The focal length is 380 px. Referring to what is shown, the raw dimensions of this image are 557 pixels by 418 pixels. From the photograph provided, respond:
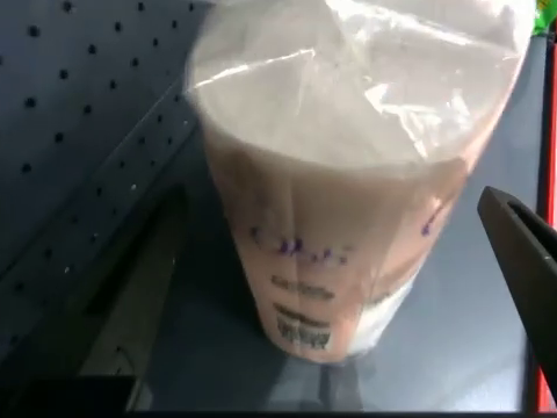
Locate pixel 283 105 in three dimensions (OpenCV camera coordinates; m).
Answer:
(0.001, -0.023, 0.083)

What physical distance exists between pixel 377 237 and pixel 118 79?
0.24 metres

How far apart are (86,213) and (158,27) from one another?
14.3 cm

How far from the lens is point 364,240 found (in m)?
0.10

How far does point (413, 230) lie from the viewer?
0.321 ft

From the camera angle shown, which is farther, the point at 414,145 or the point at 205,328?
the point at 205,328

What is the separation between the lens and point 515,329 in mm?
221

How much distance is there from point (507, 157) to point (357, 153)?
27.8 centimetres

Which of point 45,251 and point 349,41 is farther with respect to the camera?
point 45,251

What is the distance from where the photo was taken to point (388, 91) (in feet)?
0.27

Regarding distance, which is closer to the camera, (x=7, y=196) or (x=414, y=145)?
(x=414, y=145)

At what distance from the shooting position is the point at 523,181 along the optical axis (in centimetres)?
28.5

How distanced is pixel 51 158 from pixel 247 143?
0.20m

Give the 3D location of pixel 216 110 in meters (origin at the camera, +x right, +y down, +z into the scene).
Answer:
(-0.013, -0.021, 0.084)

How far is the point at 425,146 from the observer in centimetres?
7.6

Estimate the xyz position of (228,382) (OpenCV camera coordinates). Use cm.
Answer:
(-3.0, 10.3, 22.5)

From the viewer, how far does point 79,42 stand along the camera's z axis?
9.26 inches

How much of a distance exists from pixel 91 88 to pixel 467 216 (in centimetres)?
26.8

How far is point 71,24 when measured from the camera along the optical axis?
228 millimetres

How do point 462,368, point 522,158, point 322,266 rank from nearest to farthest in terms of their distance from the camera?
point 322,266
point 462,368
point 522,158

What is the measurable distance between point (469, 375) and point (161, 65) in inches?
11.72

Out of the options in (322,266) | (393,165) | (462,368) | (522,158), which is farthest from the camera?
(522,158)

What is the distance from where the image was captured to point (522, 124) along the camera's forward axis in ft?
1.04
